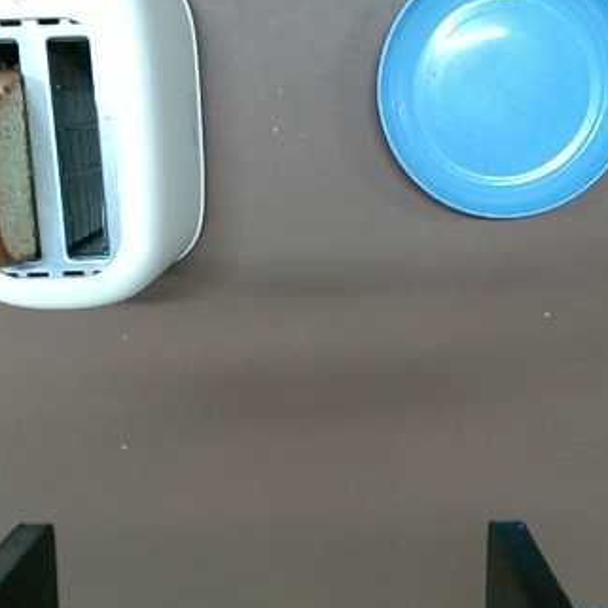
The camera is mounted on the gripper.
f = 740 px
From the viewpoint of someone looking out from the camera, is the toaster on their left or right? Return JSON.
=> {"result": "left"}
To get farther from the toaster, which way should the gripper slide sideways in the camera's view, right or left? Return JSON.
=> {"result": "right"}
